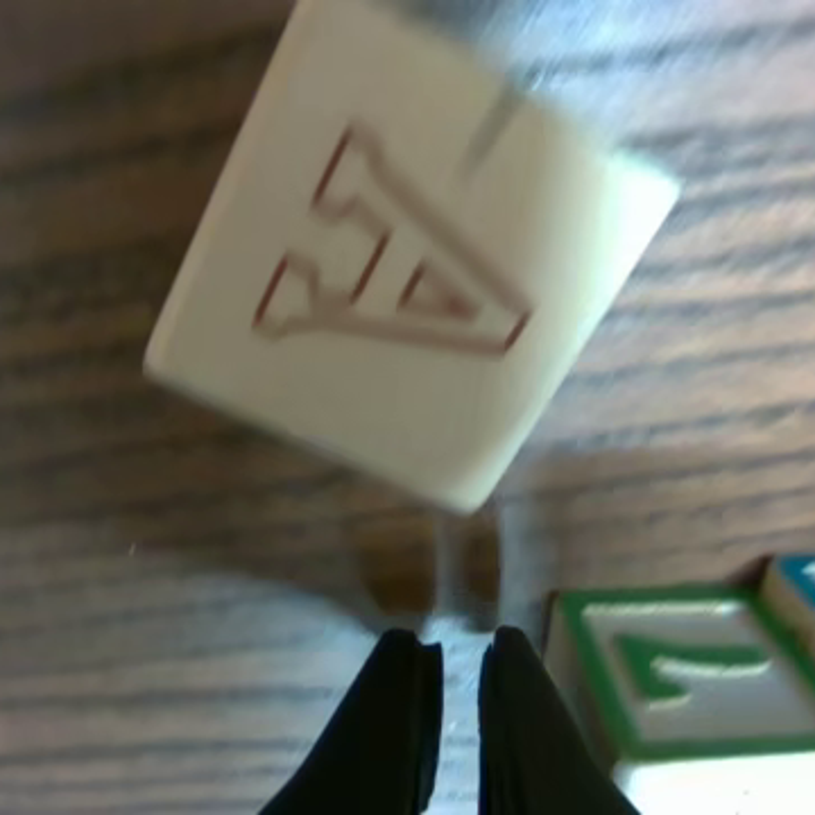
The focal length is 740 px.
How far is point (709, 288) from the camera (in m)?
0.087
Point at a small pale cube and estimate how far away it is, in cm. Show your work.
Pixel: (429, 227)
Edges: (329, 454), (497, 76)
Size in the image = √((497 - 329)² + (454 - 76)²) = 414 px
Actual size ≈ 3.0 cm
Distance = focal length · actual size / size in the image = 740 · 3.0 / 414 = 5.4 cm
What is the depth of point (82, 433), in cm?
8.7
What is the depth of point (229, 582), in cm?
9.7
